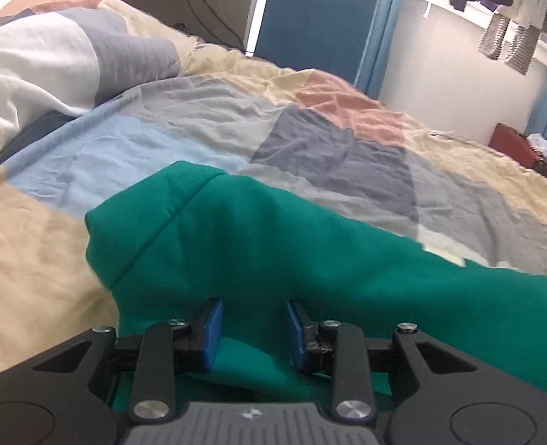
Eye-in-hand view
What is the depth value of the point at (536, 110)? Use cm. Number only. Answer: 165.3
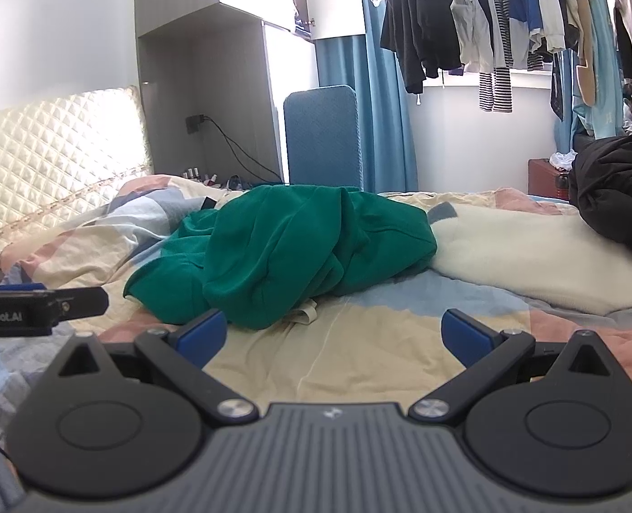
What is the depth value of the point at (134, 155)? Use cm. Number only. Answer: 129.4
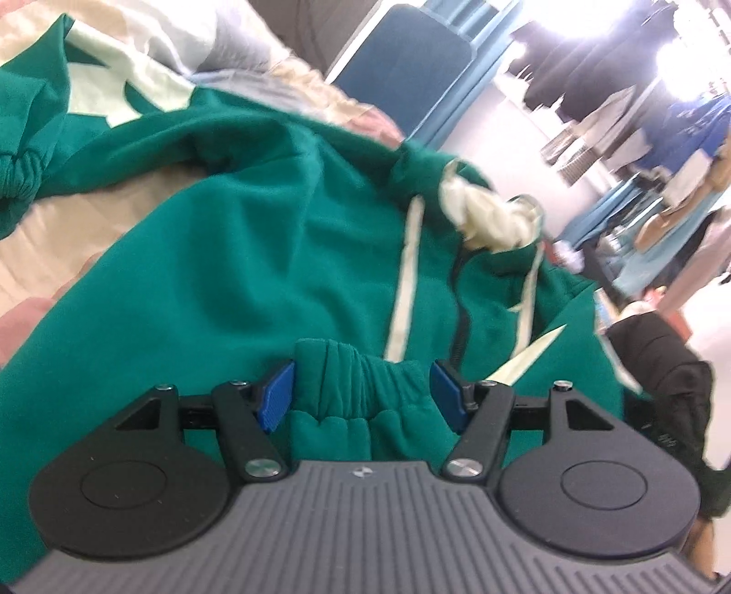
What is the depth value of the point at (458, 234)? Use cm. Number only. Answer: 42.3
